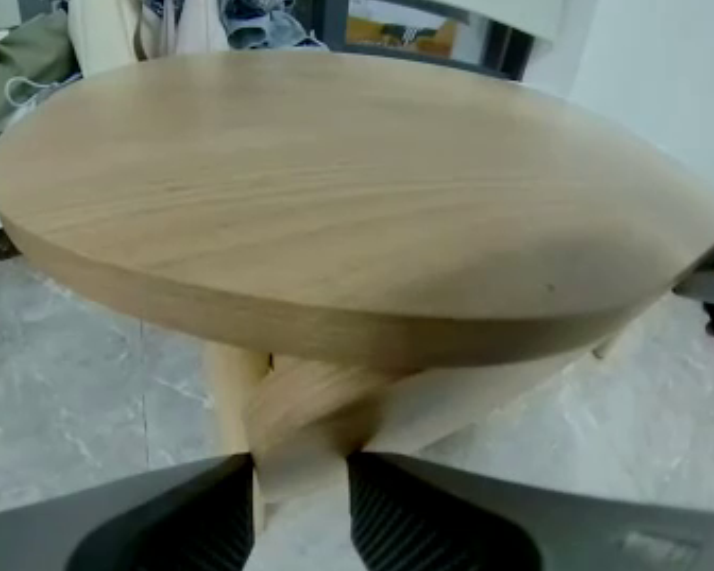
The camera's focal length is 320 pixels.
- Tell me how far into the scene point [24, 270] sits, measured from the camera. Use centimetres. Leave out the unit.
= 52.1
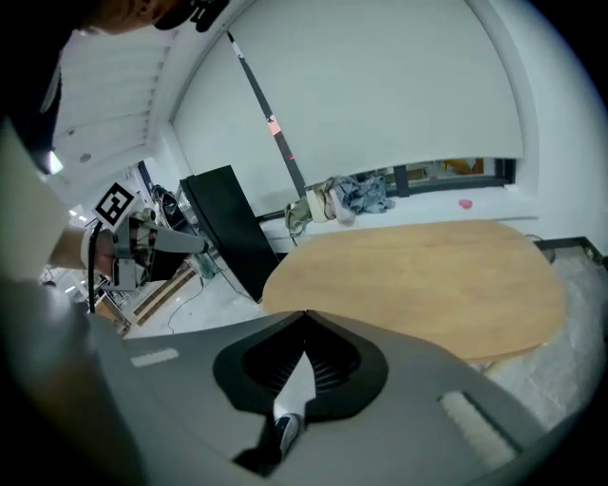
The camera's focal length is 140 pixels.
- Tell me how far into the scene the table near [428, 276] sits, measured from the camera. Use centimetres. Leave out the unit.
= 29.3
